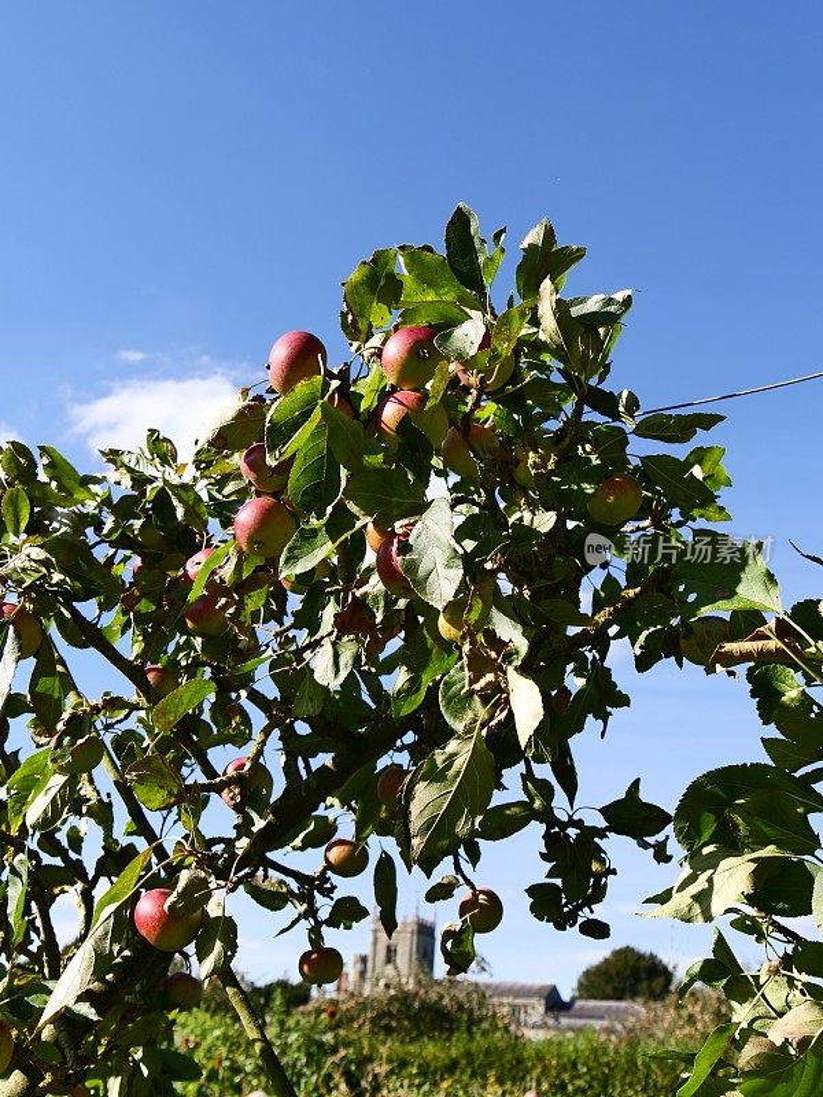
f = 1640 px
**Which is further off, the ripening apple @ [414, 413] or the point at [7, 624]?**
the point at [7, 624]

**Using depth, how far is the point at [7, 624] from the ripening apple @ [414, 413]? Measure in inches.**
roughly 20.4 in

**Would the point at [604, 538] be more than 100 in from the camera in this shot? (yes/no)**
no

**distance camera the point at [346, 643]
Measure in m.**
roughly 1.523 m

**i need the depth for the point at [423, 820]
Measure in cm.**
roughly 131.3 cm

